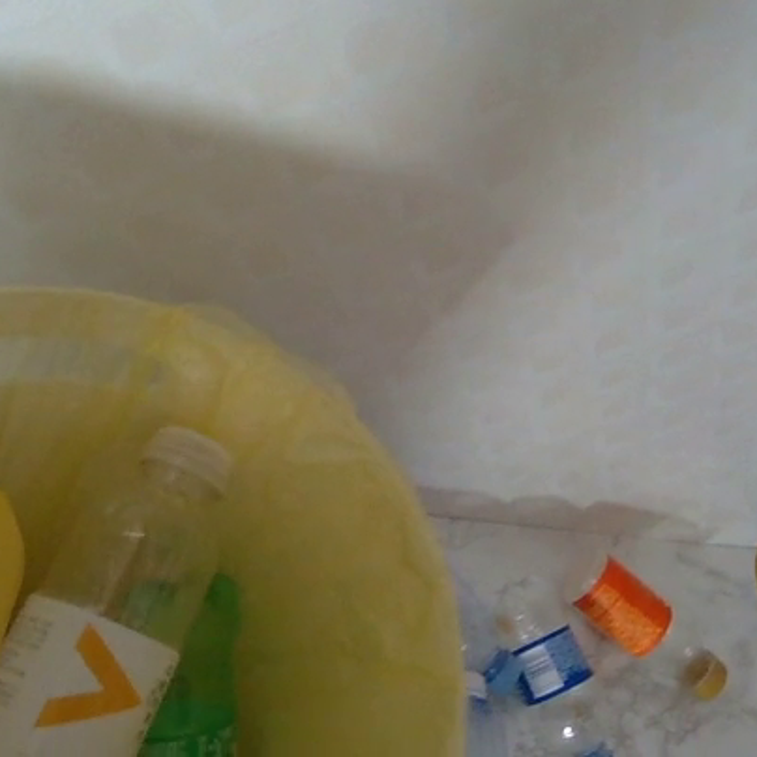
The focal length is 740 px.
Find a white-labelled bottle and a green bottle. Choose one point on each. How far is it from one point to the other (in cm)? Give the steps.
White-labelled bottle: pixel (90, 654), depth ≈ 27.3 cm
Green bottle: pixel (199, 709), depth ≈ 32.1 cm
Gap in the image plane ≈ 5.5 cm
Depth gap = 32.1 − 27.3 = 4.8 cm
Total distance = √(gap in the image plane² + depth gap²) = √(5.5² + 4.8²) = 7.3 cm
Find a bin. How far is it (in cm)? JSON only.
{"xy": [29, 392], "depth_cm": 32.1}
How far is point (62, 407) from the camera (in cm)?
33.3
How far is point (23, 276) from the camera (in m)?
0.407
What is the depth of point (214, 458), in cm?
34.5
